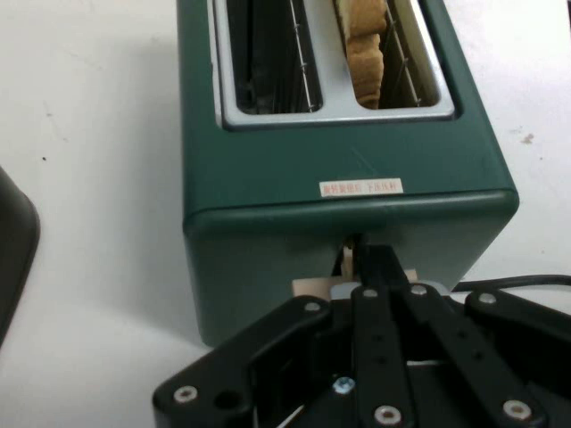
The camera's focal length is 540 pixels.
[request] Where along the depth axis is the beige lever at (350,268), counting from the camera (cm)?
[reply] 20.1
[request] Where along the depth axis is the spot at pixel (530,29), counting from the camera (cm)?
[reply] 49.8
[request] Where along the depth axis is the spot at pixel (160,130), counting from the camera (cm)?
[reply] 40.4
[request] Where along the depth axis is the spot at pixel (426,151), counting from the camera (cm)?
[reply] 20.8
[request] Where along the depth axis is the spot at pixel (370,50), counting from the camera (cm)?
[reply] 22.7
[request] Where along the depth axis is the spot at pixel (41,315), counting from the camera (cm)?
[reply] 32.5
